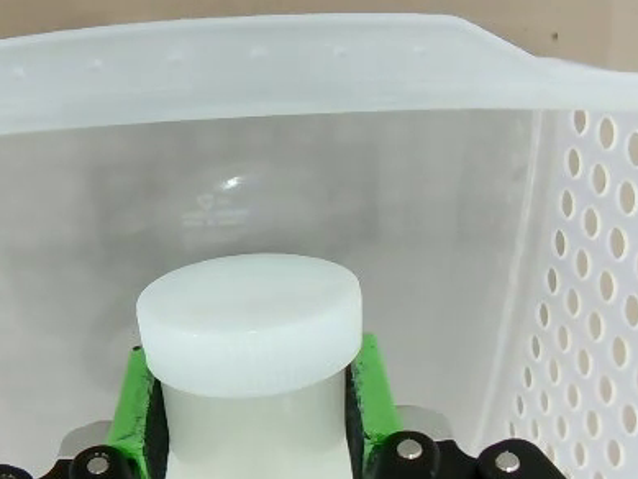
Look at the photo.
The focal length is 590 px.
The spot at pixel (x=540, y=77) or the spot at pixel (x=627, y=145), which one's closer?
The spot at pixel (x=540, y=77)
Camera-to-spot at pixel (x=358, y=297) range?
~5.4 inches
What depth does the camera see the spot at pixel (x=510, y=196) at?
~6.6 inches
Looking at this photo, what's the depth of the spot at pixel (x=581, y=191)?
~5.9 inches
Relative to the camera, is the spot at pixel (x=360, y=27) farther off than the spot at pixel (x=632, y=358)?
Nope
